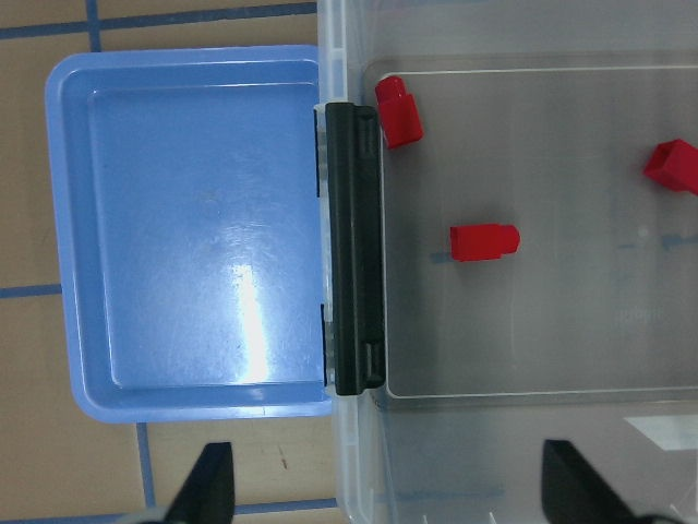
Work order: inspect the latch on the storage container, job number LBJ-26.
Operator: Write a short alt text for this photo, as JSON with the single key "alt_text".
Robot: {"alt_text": "Top-down view of an empty blue tray beside a clear plastic bin holding red blocks"}
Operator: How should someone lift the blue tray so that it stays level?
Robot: Hold it by the rim on two opposite sides and raise both sides evenly.
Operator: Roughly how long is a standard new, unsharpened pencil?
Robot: A standard new pencil is about 19 centimetres long.
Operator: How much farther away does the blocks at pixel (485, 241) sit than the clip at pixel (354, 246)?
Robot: 0.137 meters
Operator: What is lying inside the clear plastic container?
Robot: Red blocks
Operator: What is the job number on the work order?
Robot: LBJ-26
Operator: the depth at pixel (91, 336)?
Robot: 0.474 meters
